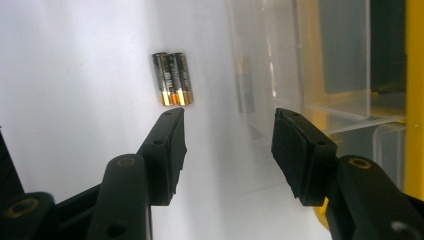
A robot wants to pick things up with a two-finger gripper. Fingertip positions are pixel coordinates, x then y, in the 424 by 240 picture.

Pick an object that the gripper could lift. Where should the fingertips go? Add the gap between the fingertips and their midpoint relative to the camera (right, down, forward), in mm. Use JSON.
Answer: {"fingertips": [[146, 84], [200, 74]], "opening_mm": 53, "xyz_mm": [-36, -39, 210]}

